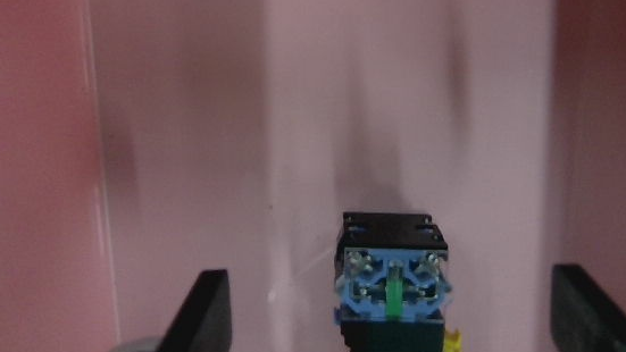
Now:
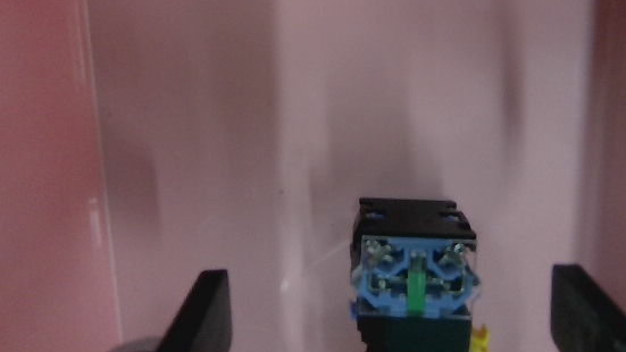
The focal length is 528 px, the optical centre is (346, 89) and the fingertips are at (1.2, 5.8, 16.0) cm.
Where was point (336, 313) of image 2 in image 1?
[321, 320]
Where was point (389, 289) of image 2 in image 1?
[369, 296]
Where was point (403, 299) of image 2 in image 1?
[383, 305]
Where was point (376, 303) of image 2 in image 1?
[358, 309]
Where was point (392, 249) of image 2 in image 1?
[372, 259]
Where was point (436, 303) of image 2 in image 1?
[412, 309]
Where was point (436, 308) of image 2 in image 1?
[412, 313]
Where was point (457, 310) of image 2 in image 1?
[431, 315]
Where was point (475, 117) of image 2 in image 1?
[448, 138]
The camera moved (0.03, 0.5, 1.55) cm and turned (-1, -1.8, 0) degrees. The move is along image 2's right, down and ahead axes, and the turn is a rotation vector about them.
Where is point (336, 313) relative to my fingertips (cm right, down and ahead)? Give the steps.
In image 1: (321, 320)
Lens distortion: small
Corrected for the turn = (321, 320) rotated by (1, 1.8, 0) degrees = (338, 309)
Disparity in y = 309 - 313 = -4 px, too small to triangulate
Estimated depth ≈ 18.2 cm
Right of the camera = (x - centre x) × depth / focal length = (336 - 346) × 18.2 / 528 = -0.3 cm
Down from the camera = (y - centre y) × depth / focal length = (313 - 89) × 18.2 / 528 = 7.7 cm
Offset = (right, down, depth) - fingertips = (-0.3, 7.7, 18.2) - (1.2, 5.8, 16.0) = (-1.5, 1.9, 2.2) cm
Between the fingers? no
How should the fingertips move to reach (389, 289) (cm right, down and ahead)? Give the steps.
In image 1: (369, 296)
Lens distortion: small
Corrected for the turn = (369, 296) rotated by (1, 1.8, 0) degrees = (385, 286)
Disparity in x = 385 - 389 = -4 px, too small to triangulate
Estimated depth ≈ 15.0 cm
Right of the camera = (x - centre x) × depth / focal length = (389 - 346) × 15.0 / 528 = 1.2 cm
Down from the camera = (y - centre y) × depth / focal length = (289 - 89) × 15.0 / 528 = 5.7 cm
Offset = (right, down, depth) - fingertips = (1.2, 5.7, 15.0) - (1.2, 5.8, 16.0) = (0.0, -0.1, -1.0) cm
Between the fingers? yes
